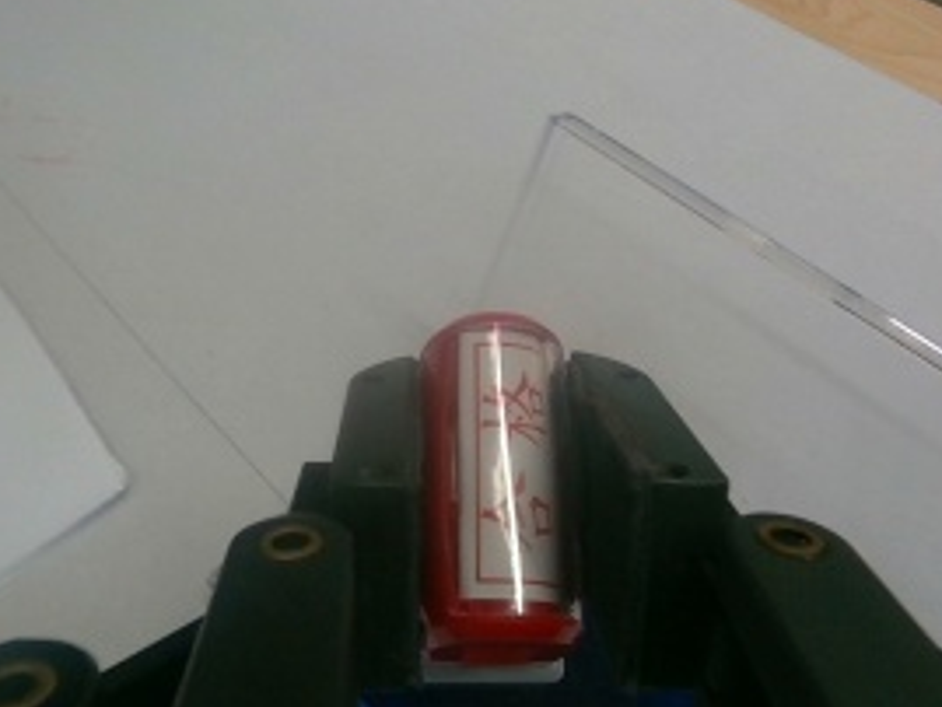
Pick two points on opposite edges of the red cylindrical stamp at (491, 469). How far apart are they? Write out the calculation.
Actual size ≈ 4.5 cm
Opposite edges: (480, 316), (505, 661)
Size in the image = √((505 − 480)² + (661 − 316)²) = 346 px
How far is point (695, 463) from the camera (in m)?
0.077
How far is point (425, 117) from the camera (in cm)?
30.4
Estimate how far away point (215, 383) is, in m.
0.239
